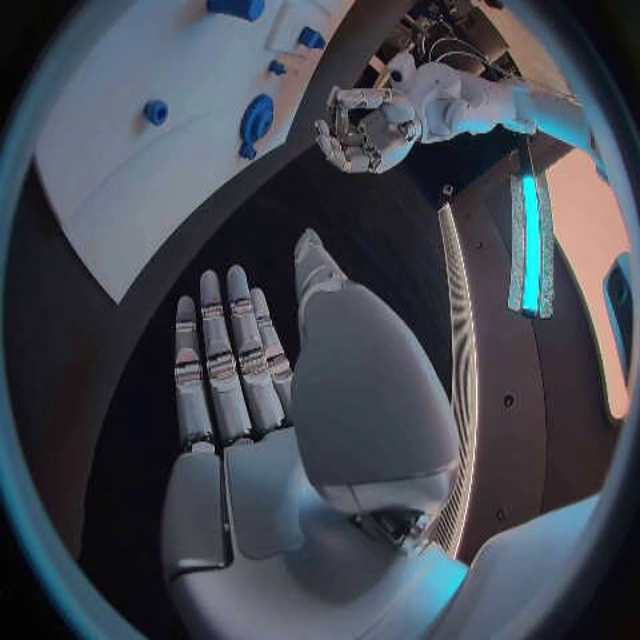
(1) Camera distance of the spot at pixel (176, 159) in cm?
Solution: Roughly 11.1 cm
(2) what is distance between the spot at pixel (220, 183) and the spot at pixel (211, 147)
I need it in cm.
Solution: Roughly 6.6 cm
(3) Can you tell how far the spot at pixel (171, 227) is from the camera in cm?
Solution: Roughly 16.1 cm
